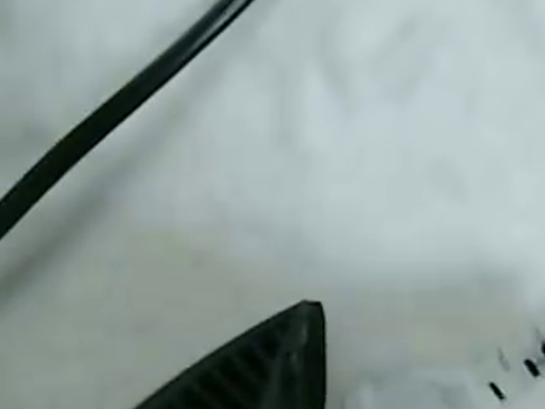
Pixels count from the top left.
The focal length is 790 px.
1. For the log: distance between the surface at (148, 87) and the surface at (387, 99) (mm)?
40 mm
2. If you measured straight from the surface at (134, 26) to the surface at (429, 222) with a ruler, what would you get (mm)?
62 mm
3. What's the distance to the surface at (436, 243) from the camera position (mm)?
138 mm
4. Is the distance from the camera to the surface at (14, 383) smaller than the distance from the camera to the surface at (367, 115)? Reply YES or NO.
NO
